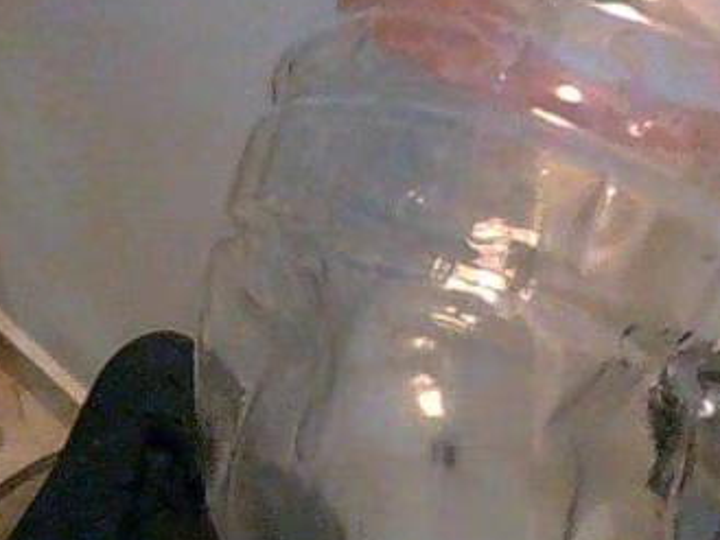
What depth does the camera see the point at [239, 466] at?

The point at [239, 466] sits about 73 mm away.

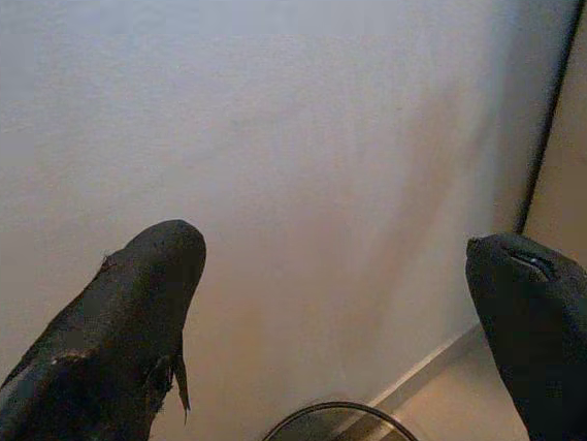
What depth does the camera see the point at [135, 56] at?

The point at [135, 56] sits about 204 mm away.

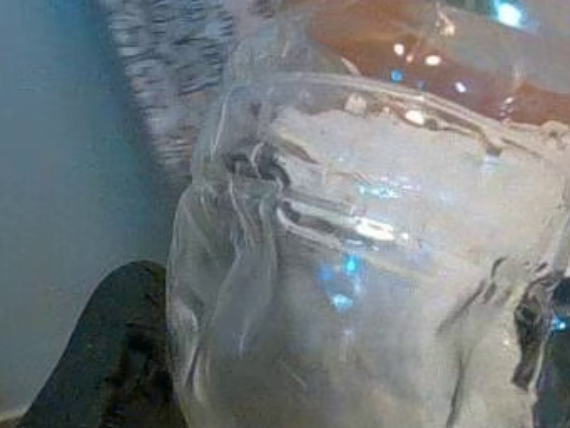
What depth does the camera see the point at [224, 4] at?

The point at [224, 4] sits about 475 mm away.

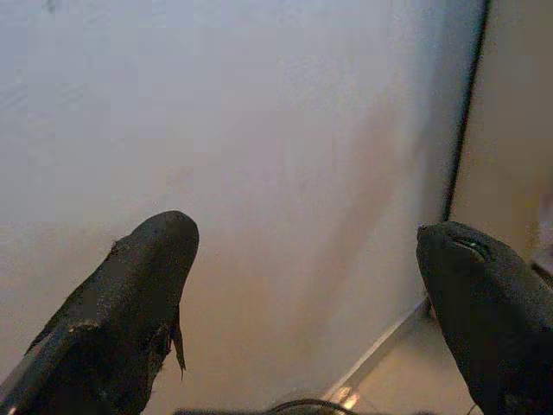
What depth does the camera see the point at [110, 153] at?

The point at [110, 153] sits about 194 mm away.

